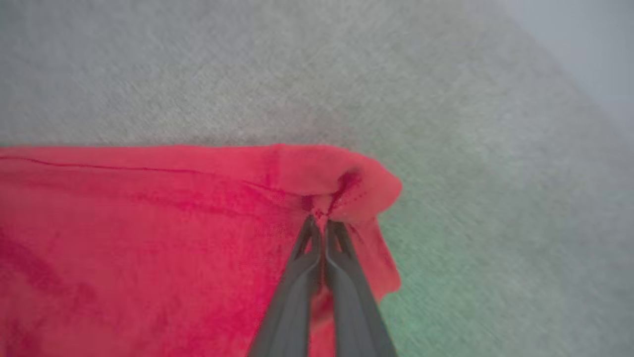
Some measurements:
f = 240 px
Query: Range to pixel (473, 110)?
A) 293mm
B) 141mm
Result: B
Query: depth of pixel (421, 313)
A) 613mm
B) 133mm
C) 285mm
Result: B
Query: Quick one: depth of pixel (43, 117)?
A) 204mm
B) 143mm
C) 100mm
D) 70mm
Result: B
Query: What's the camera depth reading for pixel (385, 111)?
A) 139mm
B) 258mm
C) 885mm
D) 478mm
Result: A
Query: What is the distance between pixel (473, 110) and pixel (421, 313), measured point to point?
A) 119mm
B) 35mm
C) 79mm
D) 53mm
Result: A
